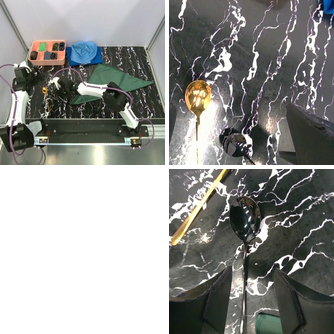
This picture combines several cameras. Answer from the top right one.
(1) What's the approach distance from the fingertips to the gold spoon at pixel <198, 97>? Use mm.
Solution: Something like 76 millimetres.
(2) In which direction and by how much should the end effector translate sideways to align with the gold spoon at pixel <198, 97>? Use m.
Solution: For the gold spoon at pixel <198, 97>: 0.051 metres to the left.
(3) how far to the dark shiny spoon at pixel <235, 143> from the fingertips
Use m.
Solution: Around 0.188 metres, I'd say.
